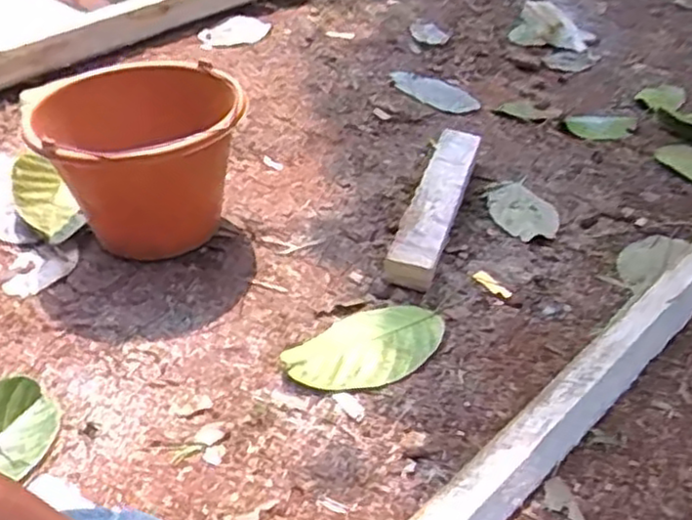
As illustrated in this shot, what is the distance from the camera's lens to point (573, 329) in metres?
0.783

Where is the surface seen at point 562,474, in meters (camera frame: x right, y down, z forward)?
(0.191, 0.189, 0.650)

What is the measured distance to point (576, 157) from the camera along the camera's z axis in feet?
3.455

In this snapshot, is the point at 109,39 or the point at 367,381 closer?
the point at 367,381

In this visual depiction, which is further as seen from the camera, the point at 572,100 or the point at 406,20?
the point at 406,20

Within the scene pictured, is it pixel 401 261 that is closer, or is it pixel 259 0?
pixel 401 261

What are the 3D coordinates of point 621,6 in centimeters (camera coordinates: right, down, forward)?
(54.2, -49.8, 145.3)

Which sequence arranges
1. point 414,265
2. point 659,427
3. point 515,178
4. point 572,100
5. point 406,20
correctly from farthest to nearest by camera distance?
1. point 406,20
2. point 572,100
3. point 515,178
4. point 414,265
5. point 659,427

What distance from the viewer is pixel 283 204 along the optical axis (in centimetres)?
99.4

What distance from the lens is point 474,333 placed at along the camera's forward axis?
787 millimetres

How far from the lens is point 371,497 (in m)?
0.644

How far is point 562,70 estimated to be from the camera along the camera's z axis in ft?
4.202

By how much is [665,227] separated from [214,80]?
0.581 m

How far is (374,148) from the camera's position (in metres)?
1.095

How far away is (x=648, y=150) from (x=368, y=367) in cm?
58.5

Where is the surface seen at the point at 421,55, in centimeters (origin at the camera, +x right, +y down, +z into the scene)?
(13.5, -36.8, 133.1)

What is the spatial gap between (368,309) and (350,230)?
0.155 meters

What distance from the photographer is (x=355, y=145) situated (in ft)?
3.617

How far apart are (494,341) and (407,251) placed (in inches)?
5.80

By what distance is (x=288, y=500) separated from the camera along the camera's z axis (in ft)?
2.104

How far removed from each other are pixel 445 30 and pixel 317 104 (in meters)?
0.355

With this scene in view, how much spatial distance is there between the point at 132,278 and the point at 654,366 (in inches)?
23.20

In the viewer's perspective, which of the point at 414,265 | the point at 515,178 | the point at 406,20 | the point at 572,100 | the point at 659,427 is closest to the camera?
the point at 659,427
